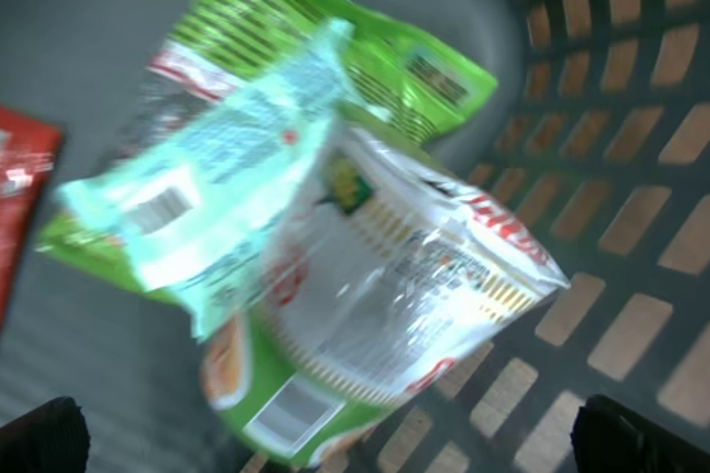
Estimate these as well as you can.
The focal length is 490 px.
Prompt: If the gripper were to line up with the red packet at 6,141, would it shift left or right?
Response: left

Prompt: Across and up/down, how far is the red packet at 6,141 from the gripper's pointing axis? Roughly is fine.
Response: left: 0.14 m, up: 0.02 m

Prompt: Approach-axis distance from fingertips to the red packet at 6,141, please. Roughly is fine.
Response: 0.14 m

